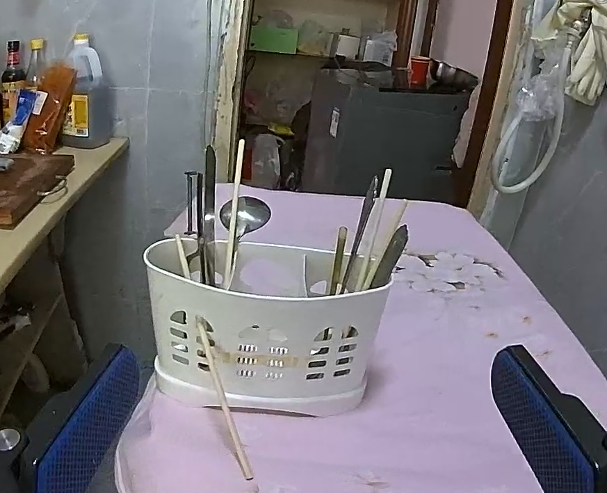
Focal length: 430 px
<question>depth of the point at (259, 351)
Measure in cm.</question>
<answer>The camera is 31.1 cm from the point at (259, 351).</answer>
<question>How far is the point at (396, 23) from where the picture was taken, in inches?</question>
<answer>Around 78.9 in.</answer>
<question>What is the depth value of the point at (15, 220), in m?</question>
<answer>0.526 m.</answer>
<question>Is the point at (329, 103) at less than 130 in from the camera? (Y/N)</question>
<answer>Y</answer>
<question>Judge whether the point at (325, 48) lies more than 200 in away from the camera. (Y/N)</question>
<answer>N</answer>
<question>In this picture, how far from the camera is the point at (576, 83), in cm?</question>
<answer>About 75.5 cm.</answer>
